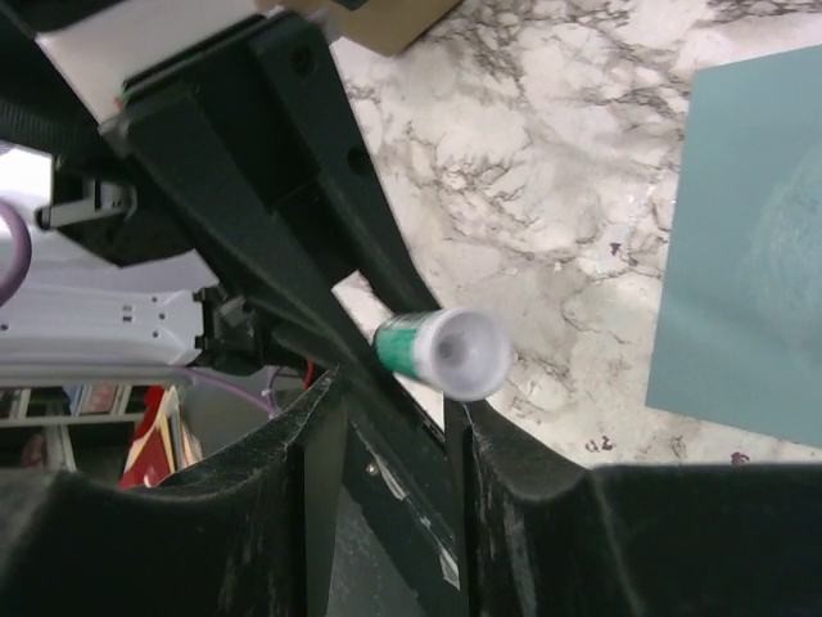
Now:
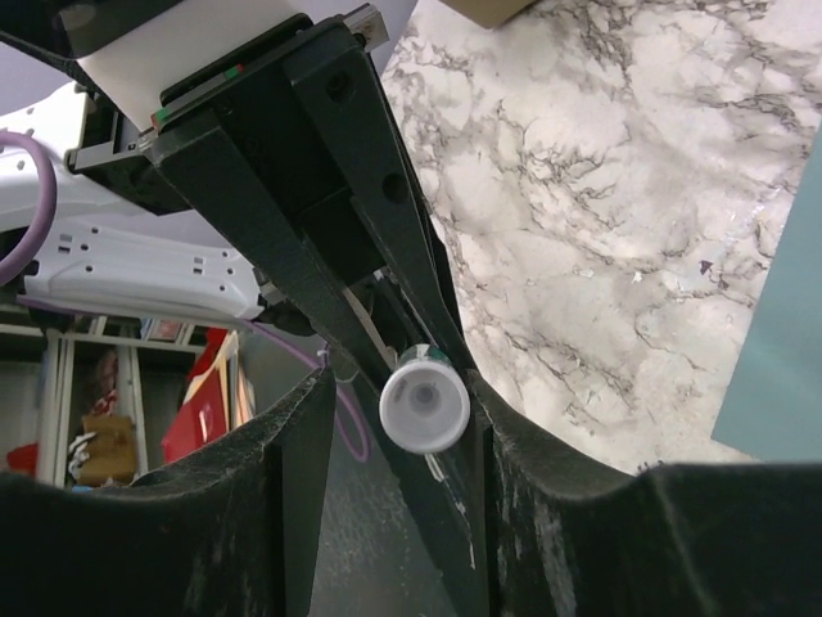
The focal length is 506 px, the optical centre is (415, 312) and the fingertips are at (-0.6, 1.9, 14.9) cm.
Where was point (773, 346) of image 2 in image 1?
[684, 310]
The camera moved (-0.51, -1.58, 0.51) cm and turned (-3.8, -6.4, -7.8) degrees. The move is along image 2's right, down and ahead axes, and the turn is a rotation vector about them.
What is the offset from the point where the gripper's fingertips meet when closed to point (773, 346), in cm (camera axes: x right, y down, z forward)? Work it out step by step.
In image 1: (684, 310)
Lens distortion: small
Corrected for the turn = (684, 310) rotated by (3.8, 6.4, 7.8) degrees = (761, 318)
Parallax in y = 318 - 346 = -28 px
Pixels from centre = 318 - 312 = 6 px
Depth = (focal length * move down - pixels from centre * move ahead) / parallax = (506 * (-1.58) - 6 * 0.51) / (-28) = (-799.48 - 3.06) / (-28) = -802.54 / (-28) = 28.7 cm
Right of the camera ≈ 20.7 cm
Down from the camera ≈ 2.0 cm
Offset = (right, down, depth) - fingertips = (20.7, 2.0, 28.7) - (-0.6, 1.9, 14.9) = (21.3, 0.1, 13.8) cm
Between the fingers? no
